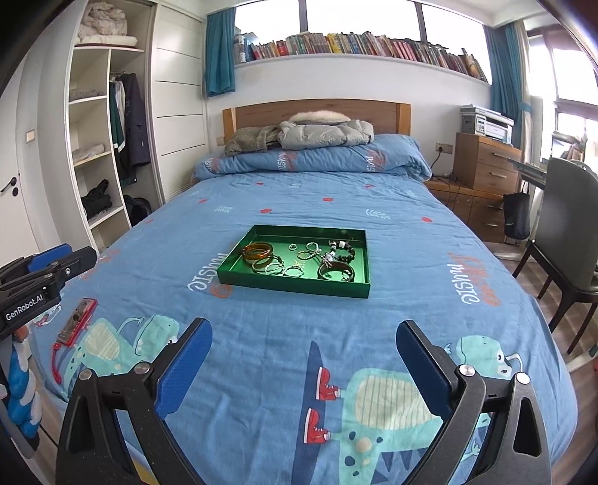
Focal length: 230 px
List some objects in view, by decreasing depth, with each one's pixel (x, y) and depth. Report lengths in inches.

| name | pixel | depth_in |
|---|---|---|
| wooden drawer cabinet | [482, 211] | 55.0 |
| gray jacket | [292, 136] | 50.5 |
| wooden drawer cabinet | [482, 163] | 48.4 |
| green metal tray | [286, 241] | 23.5 |
| black beaded bracelet | [333, 244] | 22.0 |
| amber bracelet | [254, 252] | 21.4 |
| black beaded bracelet | [348, 271] | 18.3 |

